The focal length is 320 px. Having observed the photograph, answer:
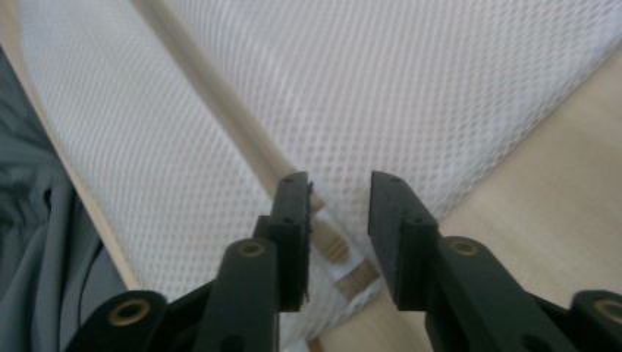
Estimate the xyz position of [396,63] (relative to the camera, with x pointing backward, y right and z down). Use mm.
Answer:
(-147, 40, -52)

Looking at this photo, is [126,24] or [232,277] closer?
[232,277]

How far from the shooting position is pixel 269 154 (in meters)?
0.125

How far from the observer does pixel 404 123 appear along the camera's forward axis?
0.407 feet

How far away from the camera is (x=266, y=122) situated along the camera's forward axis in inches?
5.26

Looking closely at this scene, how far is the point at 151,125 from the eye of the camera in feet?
0.463

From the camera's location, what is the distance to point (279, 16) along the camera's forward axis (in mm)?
165

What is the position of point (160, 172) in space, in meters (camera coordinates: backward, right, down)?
(-0.129, -0.061, -0.001)

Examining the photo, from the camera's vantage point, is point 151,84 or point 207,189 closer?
point 207,189

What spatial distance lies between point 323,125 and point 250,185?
38 mm

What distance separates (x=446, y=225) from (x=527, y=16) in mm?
96

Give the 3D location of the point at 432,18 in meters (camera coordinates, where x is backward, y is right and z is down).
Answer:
(-0.152, 0.058, -0.076)

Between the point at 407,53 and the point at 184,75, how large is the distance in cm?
10.5

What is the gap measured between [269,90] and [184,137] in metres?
0.041

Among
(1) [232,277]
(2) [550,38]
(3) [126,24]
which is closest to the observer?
(1) [232,277]

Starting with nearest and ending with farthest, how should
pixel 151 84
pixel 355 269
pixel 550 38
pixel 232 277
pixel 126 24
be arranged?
pixel 232 277
pixel 355 269
pixel 550 38
pixel 151 84
pixel 126 24

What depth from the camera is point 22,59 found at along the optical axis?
0.675 ft

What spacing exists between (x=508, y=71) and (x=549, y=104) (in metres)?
0.022

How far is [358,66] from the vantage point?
0.467 ft

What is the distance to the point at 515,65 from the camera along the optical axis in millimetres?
124

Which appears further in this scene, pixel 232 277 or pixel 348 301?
pixel 348 301

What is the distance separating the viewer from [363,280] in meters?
0.102

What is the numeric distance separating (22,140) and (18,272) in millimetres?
113
